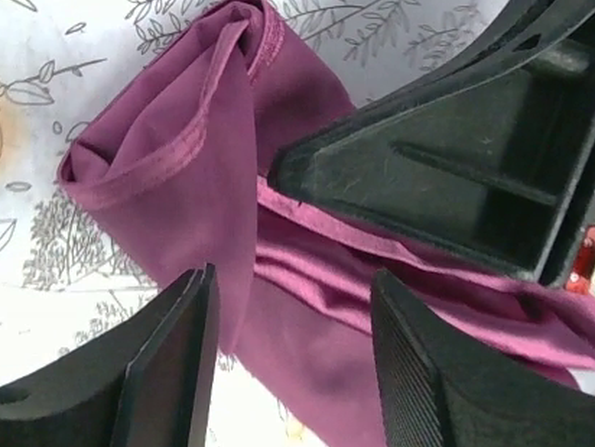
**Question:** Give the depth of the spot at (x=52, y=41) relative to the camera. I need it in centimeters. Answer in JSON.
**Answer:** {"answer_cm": 16.3}

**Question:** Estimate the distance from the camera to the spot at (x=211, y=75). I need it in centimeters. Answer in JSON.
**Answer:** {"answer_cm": 16.4}

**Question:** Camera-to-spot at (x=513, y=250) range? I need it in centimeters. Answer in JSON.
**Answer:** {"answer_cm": 17.8}

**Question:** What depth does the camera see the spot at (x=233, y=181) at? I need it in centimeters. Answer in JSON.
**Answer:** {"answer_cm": 17.0}

